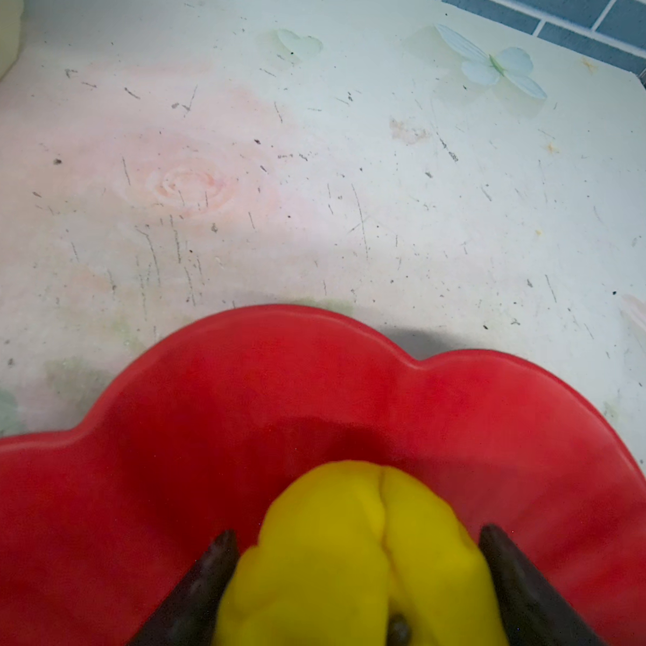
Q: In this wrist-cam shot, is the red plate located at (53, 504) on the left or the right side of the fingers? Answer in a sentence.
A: Aligning the TCP with the red plate located at (53, 504) requires a shift to the left.
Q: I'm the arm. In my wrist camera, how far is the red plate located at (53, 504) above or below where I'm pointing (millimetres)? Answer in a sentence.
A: To bring the jaws onto the red plate located at (53, 504) vertically in the wrist view, the gripper should travel 20 millimetres up.
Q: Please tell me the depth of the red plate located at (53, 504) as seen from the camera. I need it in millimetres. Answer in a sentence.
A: The red plate located at (53, 504) appears at a camera distance of 81 millimetres.
